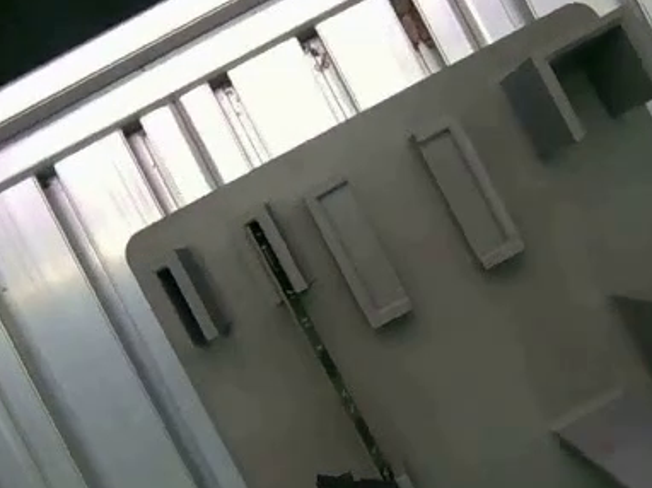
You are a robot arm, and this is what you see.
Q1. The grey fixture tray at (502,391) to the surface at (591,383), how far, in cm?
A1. 3.5 cm

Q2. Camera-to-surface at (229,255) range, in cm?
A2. 26.4 cm

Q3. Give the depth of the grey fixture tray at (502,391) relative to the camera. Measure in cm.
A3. 26.5 cm

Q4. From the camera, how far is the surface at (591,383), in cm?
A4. 26.4 cm

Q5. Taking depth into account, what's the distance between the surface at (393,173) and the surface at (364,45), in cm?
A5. 5.4 cm

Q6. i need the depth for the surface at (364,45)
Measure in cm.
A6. 27.1 cm

